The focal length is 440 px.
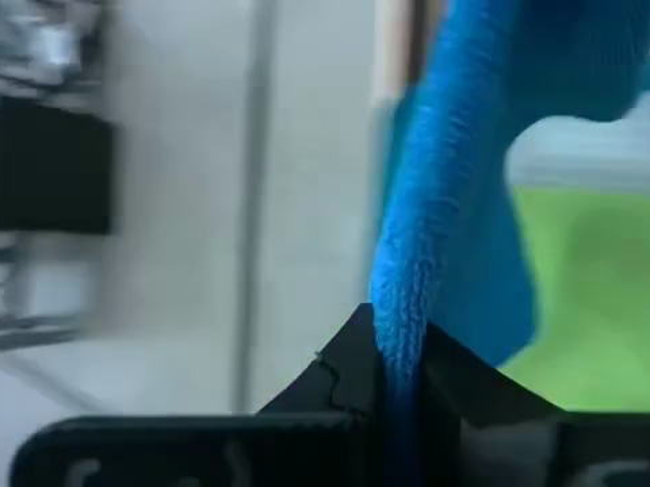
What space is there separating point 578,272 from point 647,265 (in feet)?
0.109

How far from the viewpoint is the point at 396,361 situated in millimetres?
79

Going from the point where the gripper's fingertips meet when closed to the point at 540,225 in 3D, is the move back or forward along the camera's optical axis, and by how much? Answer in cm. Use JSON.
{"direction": "forward", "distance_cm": 14.8}

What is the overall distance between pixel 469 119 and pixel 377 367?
52 millimetres

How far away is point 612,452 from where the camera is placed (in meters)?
0.034

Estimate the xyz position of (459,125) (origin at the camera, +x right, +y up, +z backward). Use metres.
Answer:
(0.027, 0.024, -0.087)

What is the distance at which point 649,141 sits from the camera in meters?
0.222

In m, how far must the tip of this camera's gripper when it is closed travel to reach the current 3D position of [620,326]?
0.192

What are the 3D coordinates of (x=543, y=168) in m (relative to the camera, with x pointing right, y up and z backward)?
(0.131, 0.045, -0.256)

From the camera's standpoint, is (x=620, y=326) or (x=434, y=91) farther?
(x=620, y=326)

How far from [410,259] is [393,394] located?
2.5 centimetres

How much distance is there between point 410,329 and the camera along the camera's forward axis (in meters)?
0.081

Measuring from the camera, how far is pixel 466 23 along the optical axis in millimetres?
89

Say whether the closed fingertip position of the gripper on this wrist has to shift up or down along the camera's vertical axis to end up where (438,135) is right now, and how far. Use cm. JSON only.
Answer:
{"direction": "up", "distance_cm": 4.2}

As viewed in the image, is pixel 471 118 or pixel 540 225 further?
pixel 540 225

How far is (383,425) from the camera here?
0.074m

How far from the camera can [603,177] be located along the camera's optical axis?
0.773 ft

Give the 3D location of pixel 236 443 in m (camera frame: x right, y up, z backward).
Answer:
(-0.007, -0.016, -0.035)

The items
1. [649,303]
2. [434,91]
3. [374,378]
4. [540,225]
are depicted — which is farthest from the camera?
[540,225]

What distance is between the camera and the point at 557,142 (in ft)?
0.825

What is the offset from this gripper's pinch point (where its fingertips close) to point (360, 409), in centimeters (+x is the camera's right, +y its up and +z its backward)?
(-1.0, -0.2, 5.0)

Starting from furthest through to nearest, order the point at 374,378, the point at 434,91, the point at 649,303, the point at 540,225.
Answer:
the point at 540,225, the point at 649,303, the point at 434,91, the point at 374,378

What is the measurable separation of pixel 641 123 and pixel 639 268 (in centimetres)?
7.7

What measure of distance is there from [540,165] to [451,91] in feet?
0.654

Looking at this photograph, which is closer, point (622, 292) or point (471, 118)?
point (471, 118)

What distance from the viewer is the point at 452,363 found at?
72 mm
